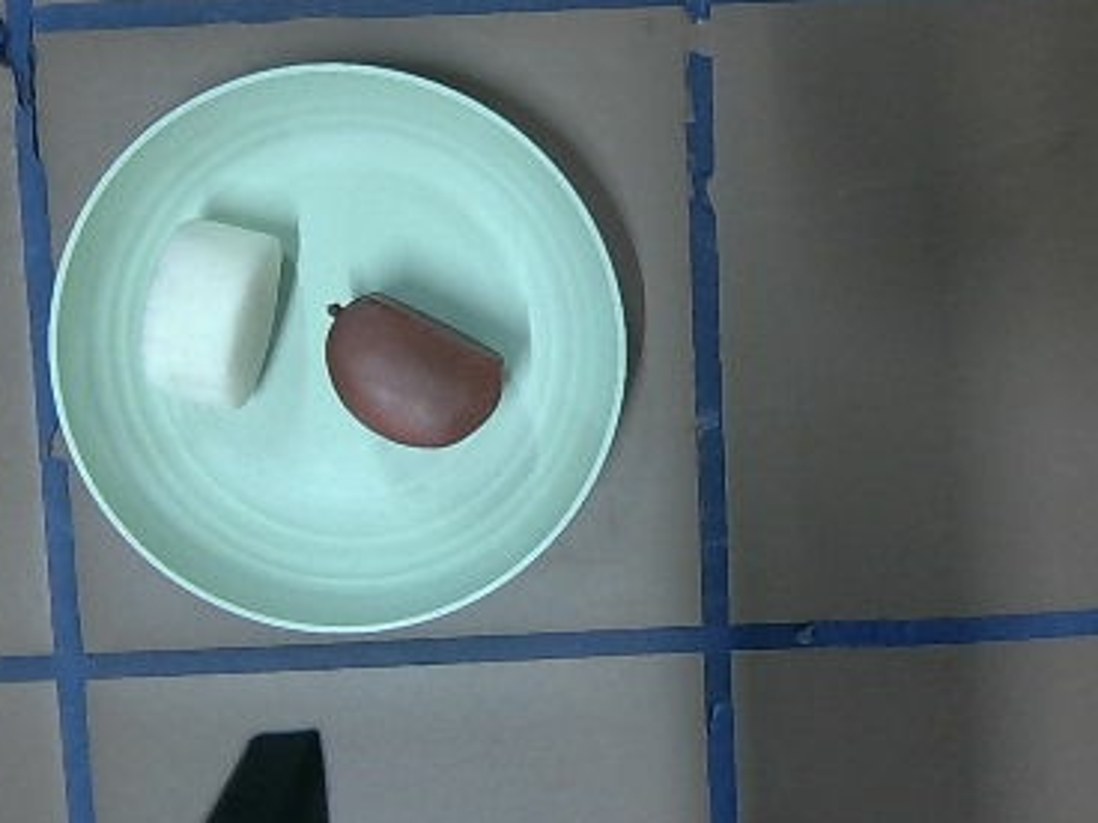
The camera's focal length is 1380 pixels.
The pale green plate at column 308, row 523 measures 20 cm across.
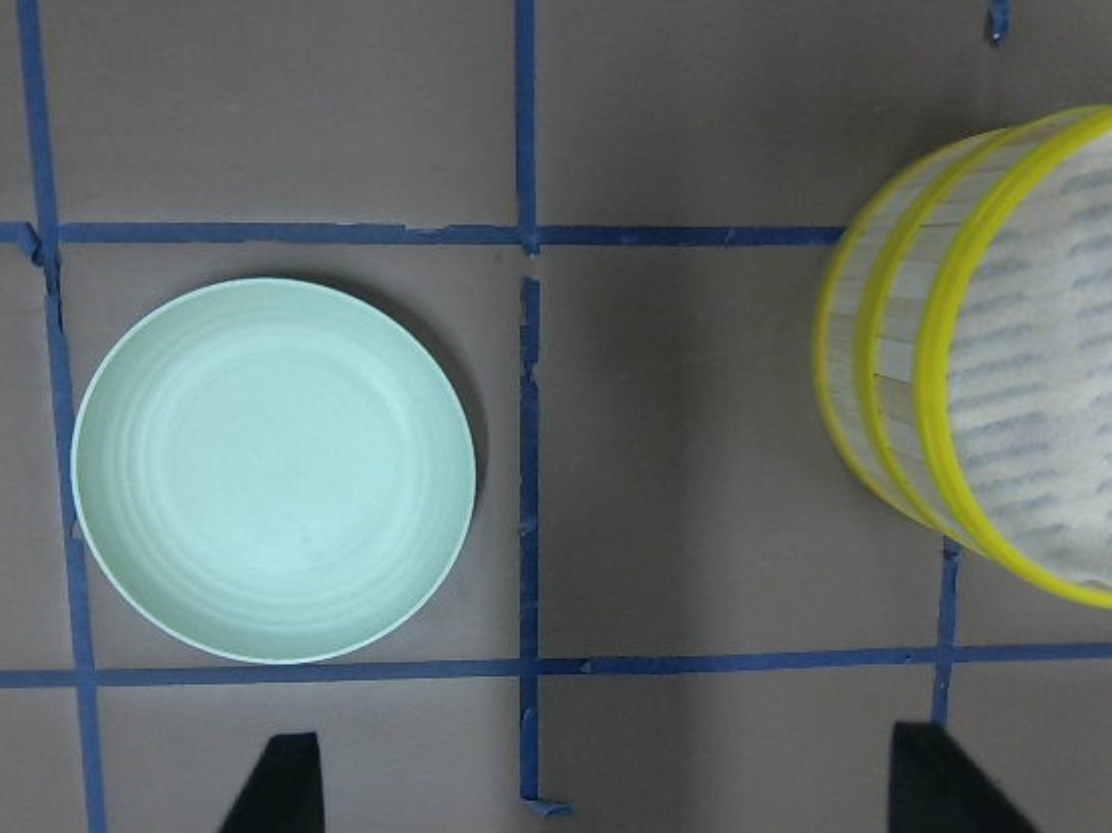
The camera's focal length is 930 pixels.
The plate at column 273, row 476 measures 20 cm across.
